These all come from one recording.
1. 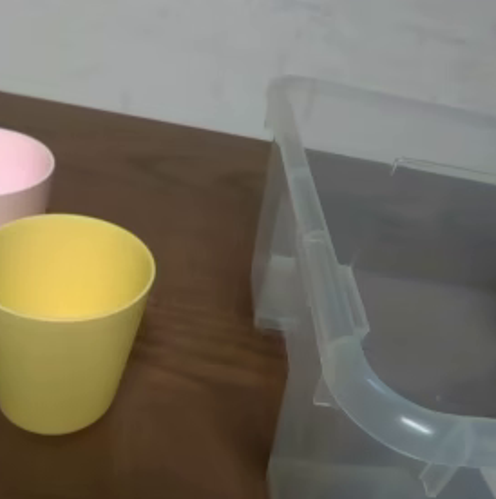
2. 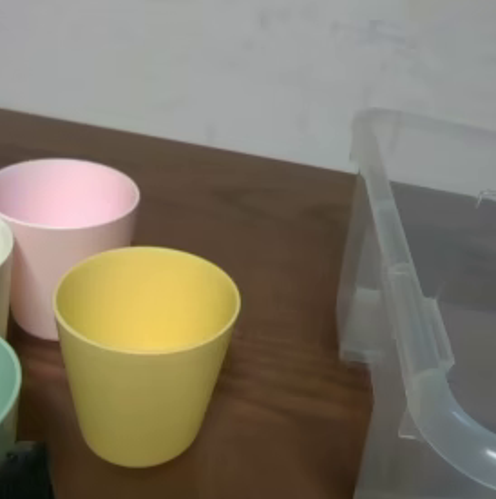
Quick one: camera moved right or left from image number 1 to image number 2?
left
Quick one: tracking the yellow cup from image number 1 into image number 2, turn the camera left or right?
right
